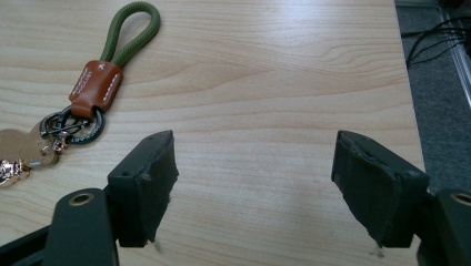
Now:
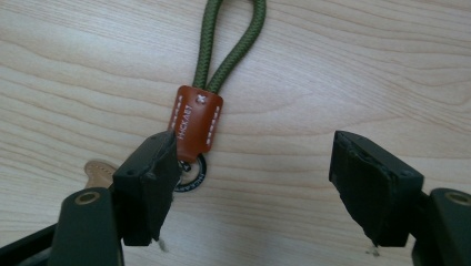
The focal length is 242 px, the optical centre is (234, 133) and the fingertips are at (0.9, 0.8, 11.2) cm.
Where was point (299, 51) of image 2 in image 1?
[186, 40]
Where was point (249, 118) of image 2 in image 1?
[145, 85]
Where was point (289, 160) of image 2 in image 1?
[179, 111]
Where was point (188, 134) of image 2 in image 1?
[86, 91]
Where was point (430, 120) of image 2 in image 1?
[299, 68]
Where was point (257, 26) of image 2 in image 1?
[153, 28]
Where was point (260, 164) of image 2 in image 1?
[153, 117]
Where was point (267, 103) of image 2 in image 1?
[160, 73]
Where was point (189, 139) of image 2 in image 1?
[87, 95]
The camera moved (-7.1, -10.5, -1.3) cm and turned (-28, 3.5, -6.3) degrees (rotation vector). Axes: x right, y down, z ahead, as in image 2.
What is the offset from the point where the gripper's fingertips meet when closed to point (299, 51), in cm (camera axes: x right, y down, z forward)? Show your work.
In image 1: (186, 40)
Lens distortion: small
With the camera's turn undone = (186, 40) rotated by (28, -3.5, 6.3) degrees = (169, -159)
Disparity in y = -159 - 51 = -210 px
Pixels from centre = -159 - 133 = -292 px
Depth = (focal length × move down - pixels from centre × move ahead) / disparity = (242 × (-10.5) - (-292) × (-1.3)) / (-210) = (-2541 - 379.6) / (-210) = -2920.6 / (-210) = 13.9 cm
Right of the camera = (x - centre x) × depth / focal length = (299 - 234) × 13.9 / 242 = 3.7 cm
Down from the camera = (y - centre y) × depth / focal length = (51 - 133) × 13.9 / 242 = -4.7 cm
Offset = (right, down, depth) - fingertips = (3.7, -4.7, 13.9) - (0.9, 0.8, 11.2) = (2.8, -5.5, 2.7) cm
Between the fingers? no
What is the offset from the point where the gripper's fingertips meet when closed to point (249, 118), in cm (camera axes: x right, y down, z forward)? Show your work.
In image 1: (145, 85)
Lens distortion: small
With the camera's turn undone = (145, 85) rotated by (28, -3.5, 6.3) degrees = (115, -84)
Disparity in y = -84 - 118 = -202 px
Pixels from centre = -84 - 133 = -217 px
Depth = (focal length × move down - pixels from centre × move ahead) / disparity = (242 × (-10.5) - (-217) × (-1.3)) / (-202) = (-2541 - 282.1) / (-202) = -2823.1 / (-202) = 14.0 cm
Right of the camera = (x - centre x) × depth / focal length = (249 - 234) × 14.0 / 242 = 0.9 cm
Down from the camera = (y - centre y) × depth / focal length = (118 - 133) × 14.0 / 242 = -0.9 cm
Offset = (right, down, depth) - fingertips = (0.9, -0.9, 14.0) - (0.9, 0.8, 11.2) = (0.0, -1.7, 2.8) cm
Between the fingers? no
